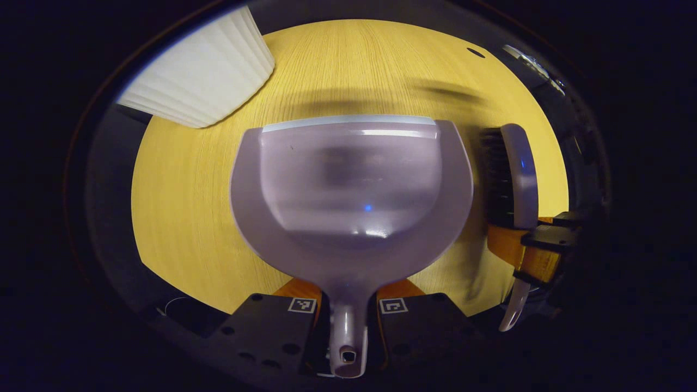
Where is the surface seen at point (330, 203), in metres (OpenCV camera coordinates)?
(-0.014, 0.005, 0.145)

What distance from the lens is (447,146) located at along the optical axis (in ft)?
0.45

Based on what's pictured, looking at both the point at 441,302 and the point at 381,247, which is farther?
the point at 381,247

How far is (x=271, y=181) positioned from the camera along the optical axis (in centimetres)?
14.8

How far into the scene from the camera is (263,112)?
16.2 centimetres

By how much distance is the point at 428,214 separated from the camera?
5.47 inches

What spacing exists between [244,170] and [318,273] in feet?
0.38

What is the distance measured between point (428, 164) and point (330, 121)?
99mm

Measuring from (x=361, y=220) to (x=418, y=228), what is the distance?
0.160 feet

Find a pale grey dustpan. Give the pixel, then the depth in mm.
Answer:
(351, 196), 145 mm

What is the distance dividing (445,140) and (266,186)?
0.17 metres

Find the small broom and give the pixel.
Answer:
(512, 177)

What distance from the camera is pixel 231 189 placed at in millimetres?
121

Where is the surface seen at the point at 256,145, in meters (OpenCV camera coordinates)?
(-0.089, -0.059, 0.146)

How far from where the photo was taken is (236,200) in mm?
122

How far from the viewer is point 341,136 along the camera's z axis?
14.4cm

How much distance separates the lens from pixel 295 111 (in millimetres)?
159

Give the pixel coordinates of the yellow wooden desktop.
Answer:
(190, 228)

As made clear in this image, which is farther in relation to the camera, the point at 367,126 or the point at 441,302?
the point at 367,126

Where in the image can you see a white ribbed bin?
[201, 71]
